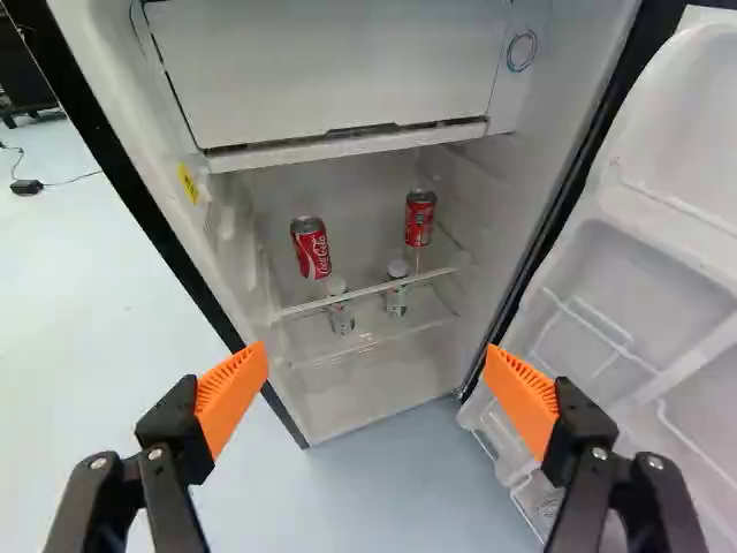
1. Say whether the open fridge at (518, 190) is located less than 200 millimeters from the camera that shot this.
no
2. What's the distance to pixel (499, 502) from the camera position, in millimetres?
~599 millimeters
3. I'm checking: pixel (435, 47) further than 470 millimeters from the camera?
no
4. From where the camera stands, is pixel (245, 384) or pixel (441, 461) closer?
pixel (245, 384)
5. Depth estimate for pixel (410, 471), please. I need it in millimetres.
~638 millimeters
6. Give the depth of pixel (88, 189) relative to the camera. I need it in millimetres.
~1657 millimeters
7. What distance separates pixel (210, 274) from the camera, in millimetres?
~266 millimeters
